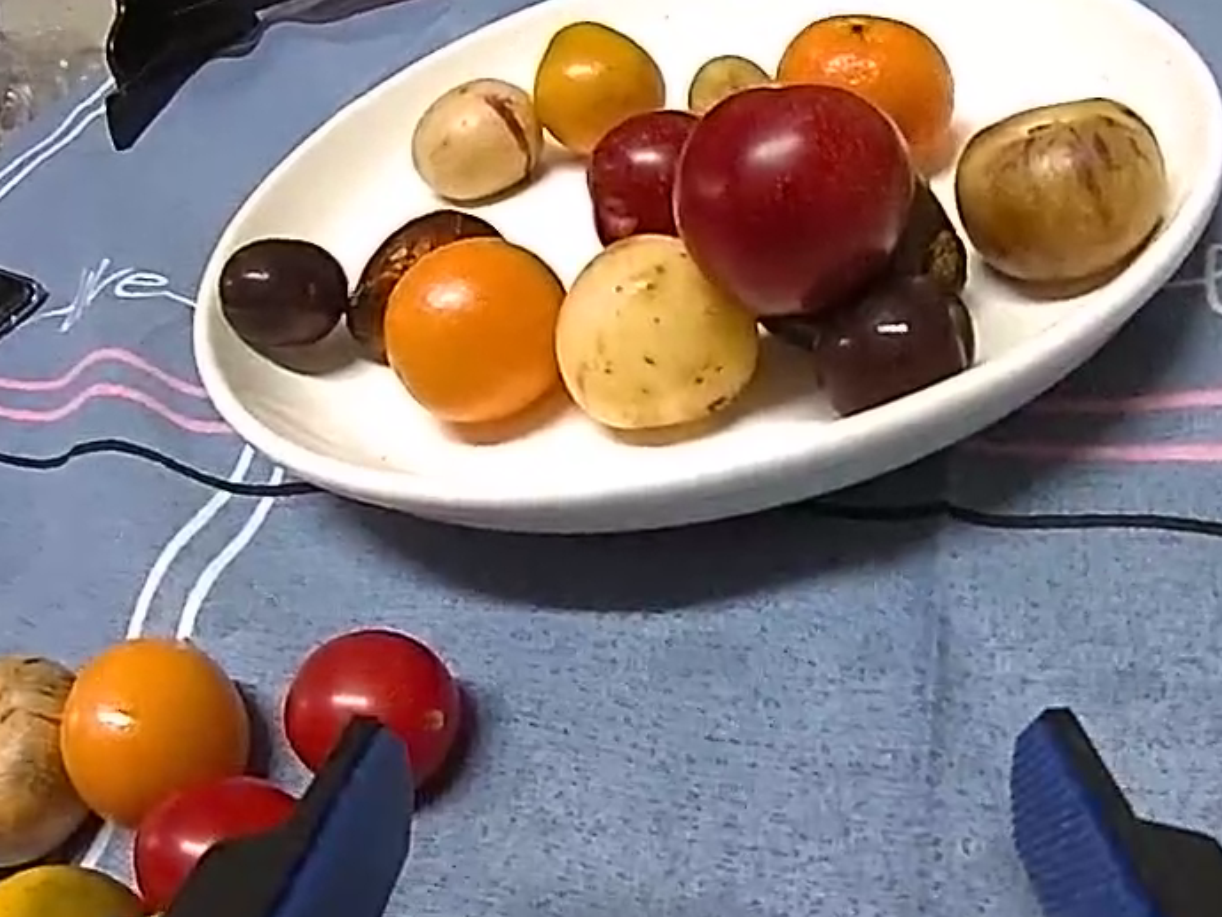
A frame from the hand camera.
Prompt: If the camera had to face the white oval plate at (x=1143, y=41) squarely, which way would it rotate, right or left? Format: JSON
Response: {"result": "right"}

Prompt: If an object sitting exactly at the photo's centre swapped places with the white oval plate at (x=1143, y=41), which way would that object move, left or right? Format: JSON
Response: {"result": "right"}

